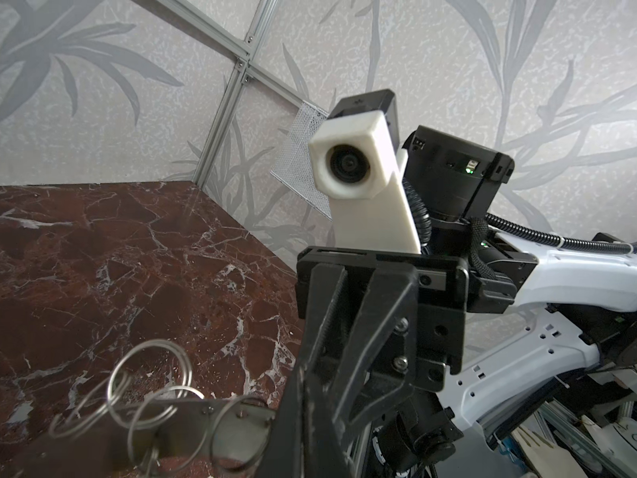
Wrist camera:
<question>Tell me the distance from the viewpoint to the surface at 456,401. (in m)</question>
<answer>0.388</answer>
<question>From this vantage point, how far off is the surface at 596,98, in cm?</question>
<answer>54.1</answer>
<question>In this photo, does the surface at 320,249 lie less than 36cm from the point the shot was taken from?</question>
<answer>Yes.</answer>
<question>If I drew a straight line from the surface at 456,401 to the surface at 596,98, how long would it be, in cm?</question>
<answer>59.0</answer>
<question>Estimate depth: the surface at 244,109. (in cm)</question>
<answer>78.2</answer>
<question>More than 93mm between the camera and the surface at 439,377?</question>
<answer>Yes.</answer>
